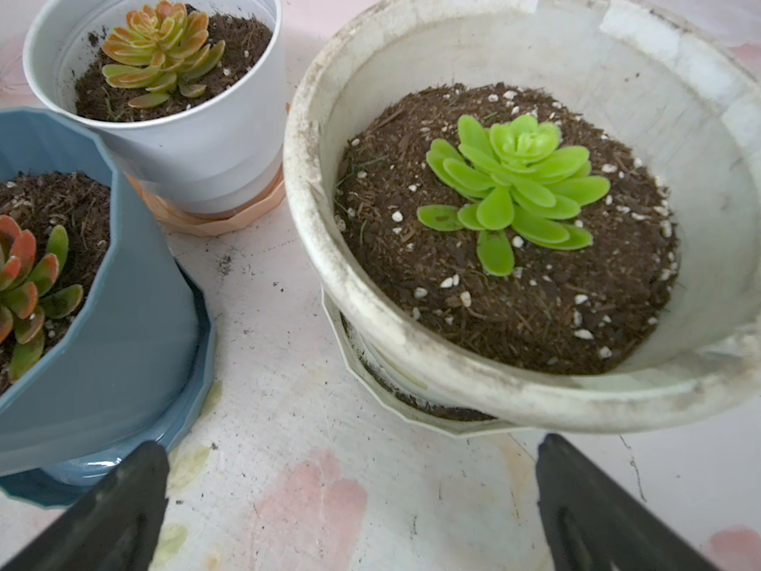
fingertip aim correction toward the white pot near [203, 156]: 0.075 m left and 0.033 m up
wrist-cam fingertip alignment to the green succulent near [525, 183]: 0.063 m right and 0.042 m up
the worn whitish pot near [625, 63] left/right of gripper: right
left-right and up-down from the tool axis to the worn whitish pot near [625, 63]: 0.117 m right and 0.076 m up
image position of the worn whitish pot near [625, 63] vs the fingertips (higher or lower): higher
